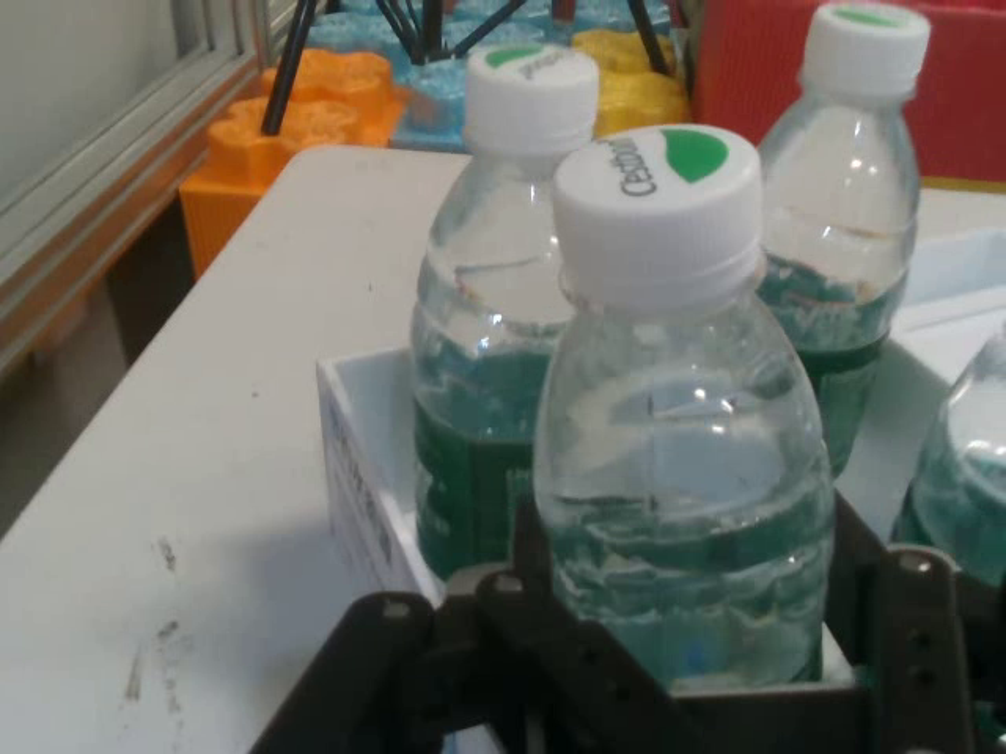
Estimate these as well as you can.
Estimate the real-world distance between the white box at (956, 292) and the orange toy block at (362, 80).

around 66.1 centimetres

